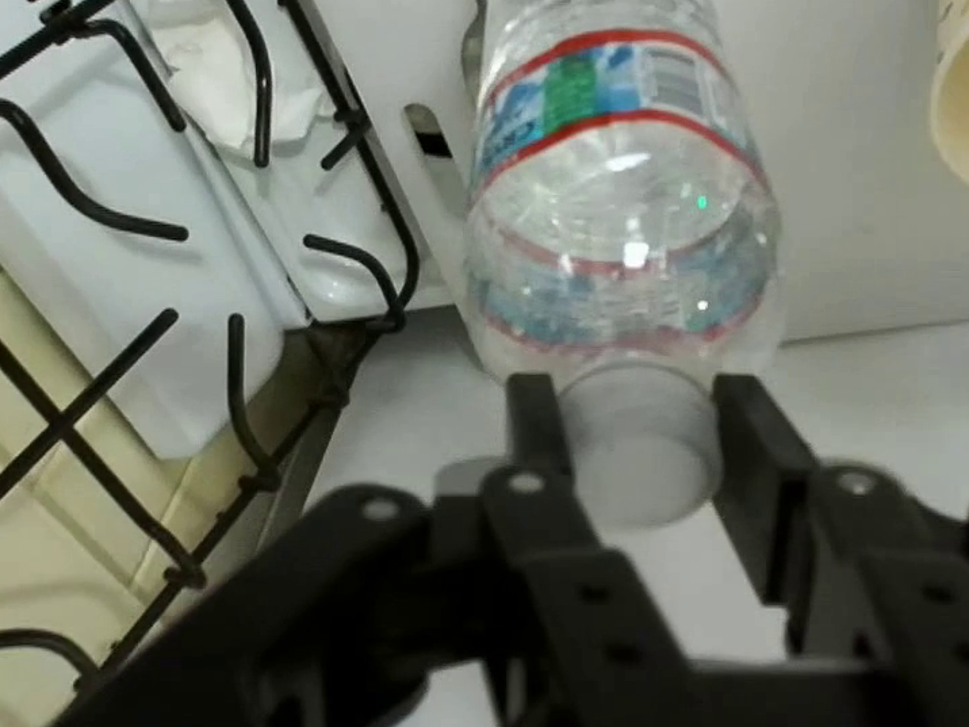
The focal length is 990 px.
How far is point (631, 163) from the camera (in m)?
0.181
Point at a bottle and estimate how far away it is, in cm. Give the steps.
Location: (624, 210)
Edge pixels: (468, 214), (774, 205)
Span in pixels = sqrt((774 - 468)^2 + (214 - 205)^2) = 306 px
True span ≈ 5.7 cm
Depth = focal length * true span / span in pixels = 990 * 5.7 / 306 = 18.4 cm
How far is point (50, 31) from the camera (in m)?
0.393
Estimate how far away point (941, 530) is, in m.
0.125
